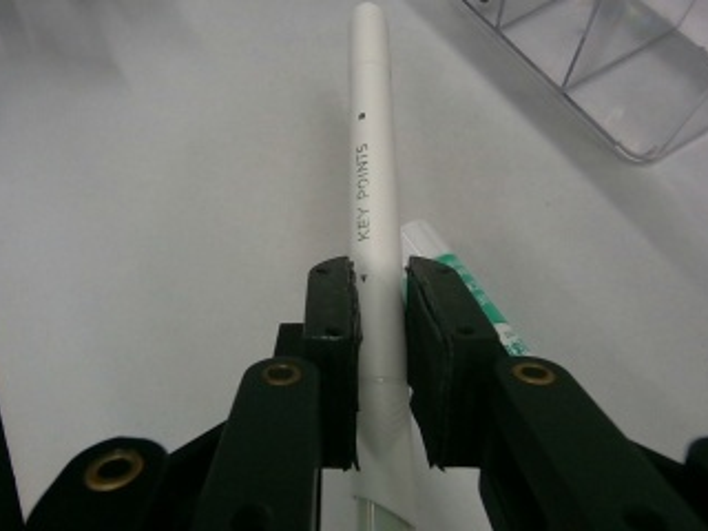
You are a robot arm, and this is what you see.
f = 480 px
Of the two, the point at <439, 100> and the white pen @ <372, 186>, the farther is the point at <439, 100>.
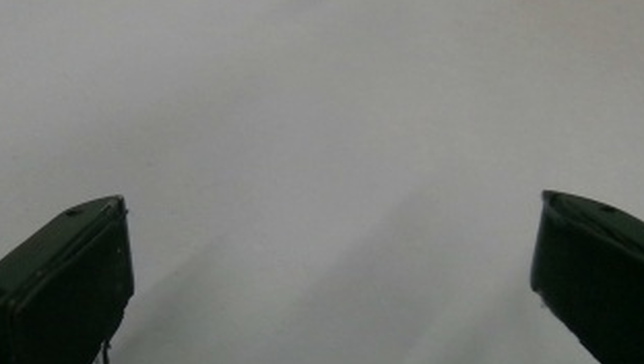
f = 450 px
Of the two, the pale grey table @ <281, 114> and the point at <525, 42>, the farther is the point at <525, 42>.
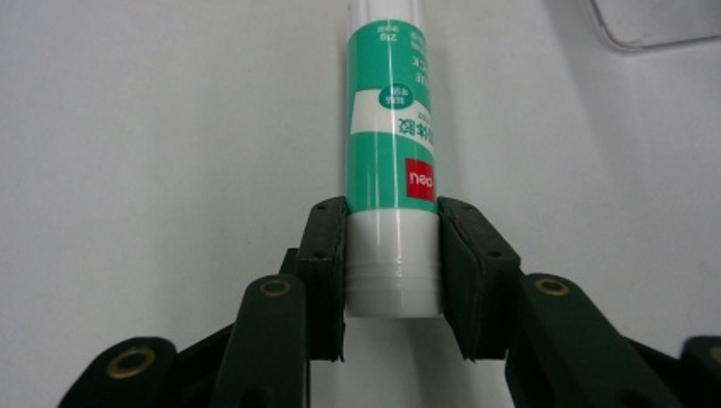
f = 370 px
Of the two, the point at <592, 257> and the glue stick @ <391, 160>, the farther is the point at <592, 257>.
